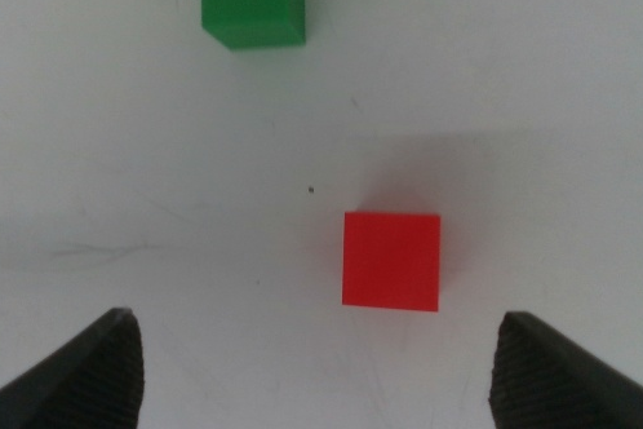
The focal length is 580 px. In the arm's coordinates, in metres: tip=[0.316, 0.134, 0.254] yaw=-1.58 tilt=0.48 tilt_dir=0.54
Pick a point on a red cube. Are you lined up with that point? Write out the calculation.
Red cube: pixel (393, 260)
Spot straight below the gripper: (395, 277)
Offset right in the image ≈ -0.001 m
Offset up in the image ≈ 0.009 m
Image right, in the arm's axes = (cos(yaw), sin(yaw)) = (cos(-1.58), sin(-1.58)) = (-0.009, -1.000)
Image up, in the arm's axes = (-sin(yaw), cos(yaw)) = (1.000, -0.009)
Move = offset right × image right + offset up × image up = -0.001 × (-0.009, -1.000) + 0.009 × (1.000, -0.009) = (0.009, 0.001) m
New position = tip + move = (0.316, 0.134) + (0.009, 0.001) = (0.325, 0.135) m
Length of the move = √(0.009² + 0.001²) = 0.009 m
Lined up (within 0.02 m)? 0.009 < 0.02, so yes
